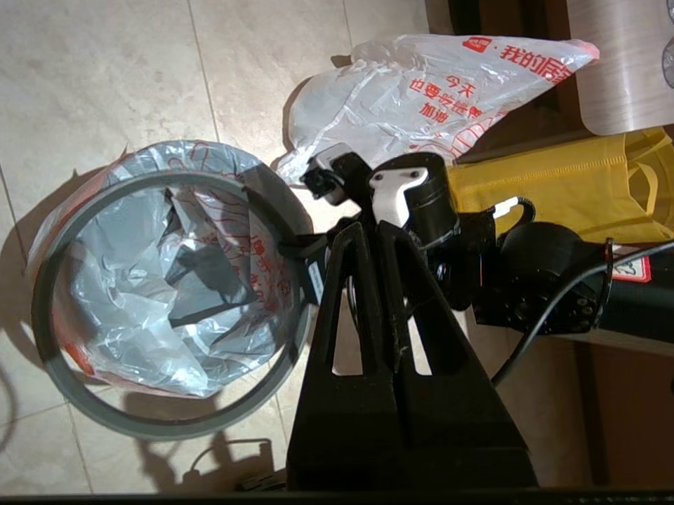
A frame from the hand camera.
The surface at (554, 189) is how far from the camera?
78.6 centimetres.
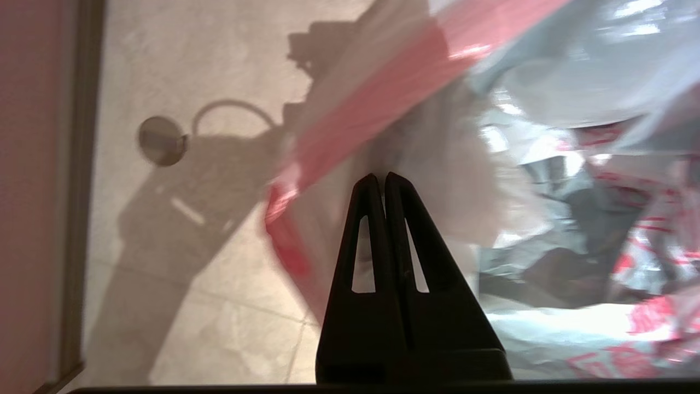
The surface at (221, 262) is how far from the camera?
46.4 centimetres.
